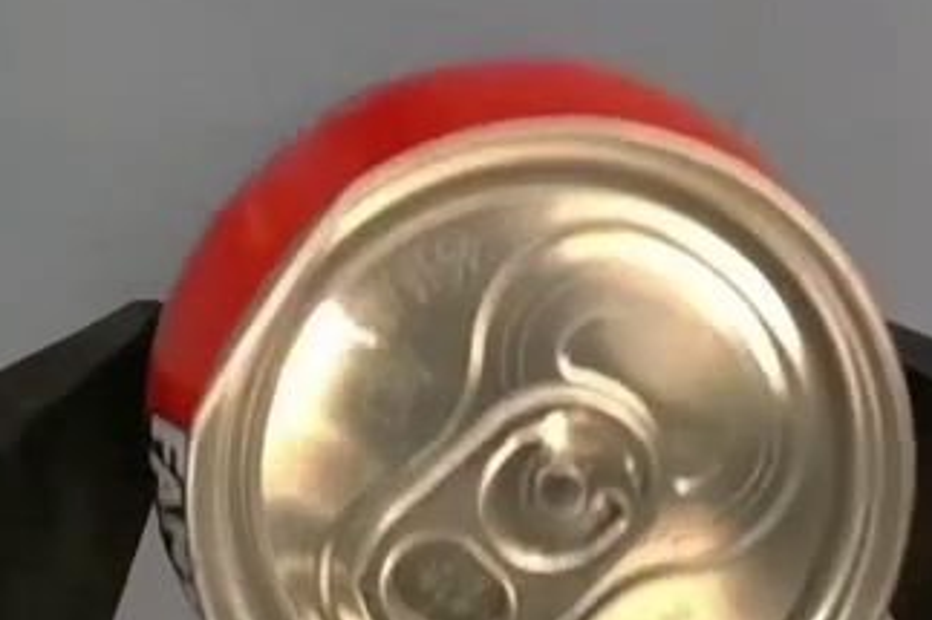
### Euclidean distance, fingertips → the red can at (520,422)? Round it.
0.03 m

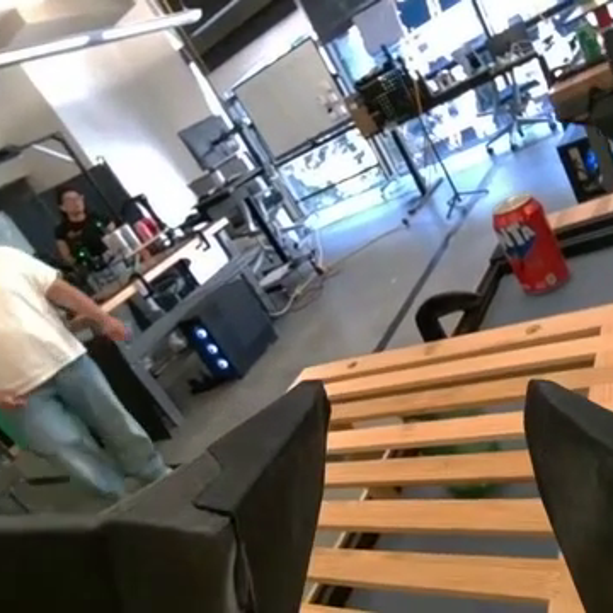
### Euclidean distance, fingertips → the slats at (487,460)? Round it.
0.16 m

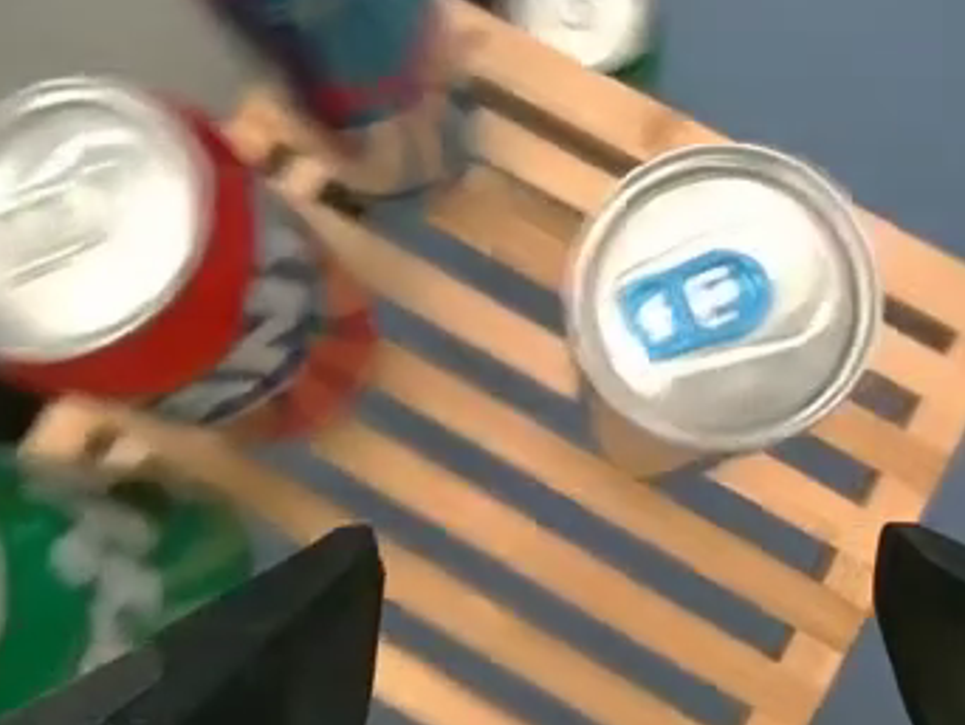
### Euclidean distance, fingertips → the slim blue can at (720,311)? Round it.
0.05 m

